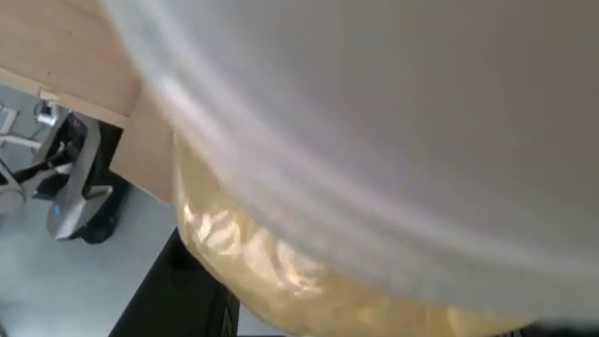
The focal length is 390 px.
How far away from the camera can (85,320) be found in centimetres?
167.2

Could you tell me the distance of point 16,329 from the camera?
195.0 cm

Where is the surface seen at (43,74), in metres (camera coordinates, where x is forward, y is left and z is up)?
(0.558, 0.359, 0.132)

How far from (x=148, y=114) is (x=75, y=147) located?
140.2 cm

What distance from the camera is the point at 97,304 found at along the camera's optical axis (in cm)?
166.2

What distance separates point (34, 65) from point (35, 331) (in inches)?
71.28

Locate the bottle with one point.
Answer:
[410,135]

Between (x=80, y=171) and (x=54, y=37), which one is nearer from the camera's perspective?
(x=54, y=37)

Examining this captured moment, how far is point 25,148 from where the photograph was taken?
7.080 feet

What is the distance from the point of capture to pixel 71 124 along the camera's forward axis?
186.0cm

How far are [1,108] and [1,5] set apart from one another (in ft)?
8.010

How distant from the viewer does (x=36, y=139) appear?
2251 mm

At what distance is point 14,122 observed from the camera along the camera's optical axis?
7.807ft

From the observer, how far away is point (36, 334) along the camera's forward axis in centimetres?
183.9

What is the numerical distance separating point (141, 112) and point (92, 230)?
4.250 feet

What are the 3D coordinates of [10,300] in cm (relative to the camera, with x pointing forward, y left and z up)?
(206.5, 150.0, -68.7)

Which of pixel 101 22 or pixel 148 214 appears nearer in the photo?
pixel 101 22
